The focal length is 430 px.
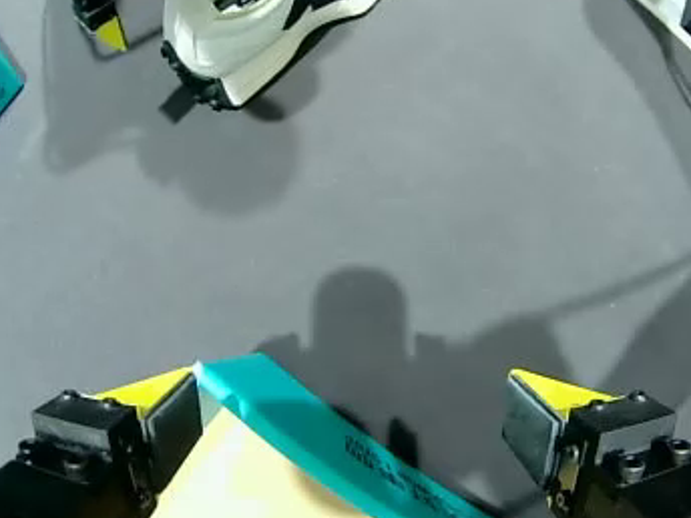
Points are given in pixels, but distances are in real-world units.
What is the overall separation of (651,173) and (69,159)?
1.895 feet

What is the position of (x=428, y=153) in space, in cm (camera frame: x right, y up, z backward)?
(6.9, 8.8, -34.3)

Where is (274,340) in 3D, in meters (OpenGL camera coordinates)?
(-0.054, -0.061, -0.314)

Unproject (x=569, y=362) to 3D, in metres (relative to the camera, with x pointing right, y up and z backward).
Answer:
(0.184, -0.090, -0.313)

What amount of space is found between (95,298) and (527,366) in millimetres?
359

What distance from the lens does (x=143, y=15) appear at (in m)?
0.368

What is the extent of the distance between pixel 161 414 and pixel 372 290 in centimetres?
24.5

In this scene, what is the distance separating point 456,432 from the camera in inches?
11.90

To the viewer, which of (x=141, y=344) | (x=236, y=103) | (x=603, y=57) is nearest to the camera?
(x=141, y=344)

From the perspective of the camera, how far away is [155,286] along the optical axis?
31.9 centimetres

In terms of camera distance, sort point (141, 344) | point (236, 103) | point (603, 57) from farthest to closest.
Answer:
1. point (603, 57)
2. point (236, 103)
3. point (141, 344)

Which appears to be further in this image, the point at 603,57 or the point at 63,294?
the point at 603,57

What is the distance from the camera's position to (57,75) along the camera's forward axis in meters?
0.354

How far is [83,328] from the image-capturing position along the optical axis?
0.310 meters

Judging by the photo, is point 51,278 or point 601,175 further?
point 601,175

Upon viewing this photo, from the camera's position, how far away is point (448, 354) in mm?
313

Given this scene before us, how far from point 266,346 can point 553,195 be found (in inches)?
10.65

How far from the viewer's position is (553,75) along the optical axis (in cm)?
36.2

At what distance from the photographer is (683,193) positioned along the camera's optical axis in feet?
1.127

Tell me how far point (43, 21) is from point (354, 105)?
0.424 metres

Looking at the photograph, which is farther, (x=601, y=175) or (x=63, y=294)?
(x=601, y=175)

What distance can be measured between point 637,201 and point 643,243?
4.2cm

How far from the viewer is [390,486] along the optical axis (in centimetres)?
20.3
